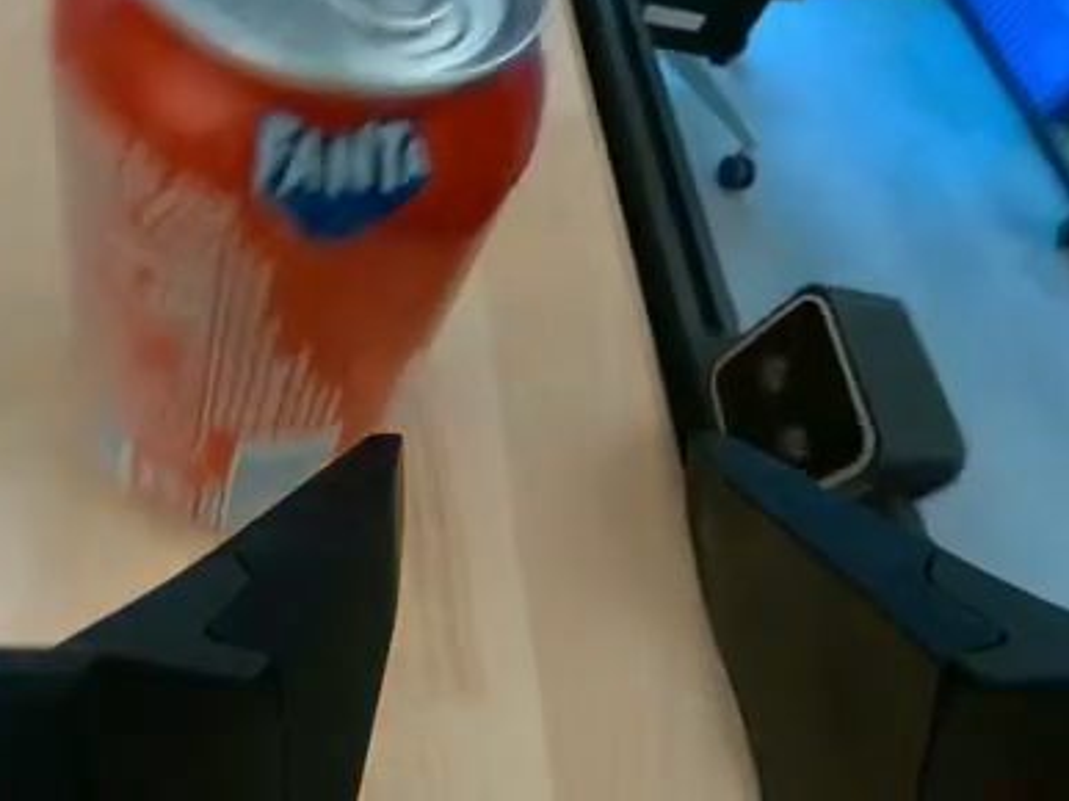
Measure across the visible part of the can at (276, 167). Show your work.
Physical span ≈ 5.9 cm
Endpoints: (62, 167), (523, 167)
Span in the image = 523 − 62 = 461 px
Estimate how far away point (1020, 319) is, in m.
1.62
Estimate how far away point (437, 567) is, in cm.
19.7
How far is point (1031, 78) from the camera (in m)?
2.07
